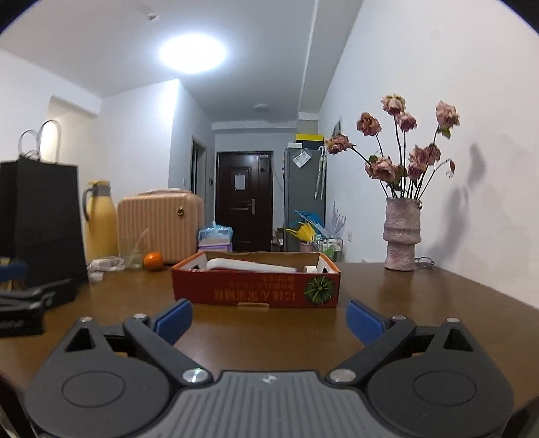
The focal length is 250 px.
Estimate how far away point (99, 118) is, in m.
2.73
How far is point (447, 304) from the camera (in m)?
0.43
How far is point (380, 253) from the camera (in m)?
1.43
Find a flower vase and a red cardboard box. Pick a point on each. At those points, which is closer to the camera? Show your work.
Flower vase: at (402, 236), depth ≈ 72.4 cm
Red cardboard box: at (256, 288), depth ≈ 45.9 cm
Depths: 45.9 < 72.4
Closer to the camera: red cardboard box
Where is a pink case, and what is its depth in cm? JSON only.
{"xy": [161, 226], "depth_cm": 75.9}
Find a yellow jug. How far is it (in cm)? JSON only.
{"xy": [99, 221], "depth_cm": 75.8}
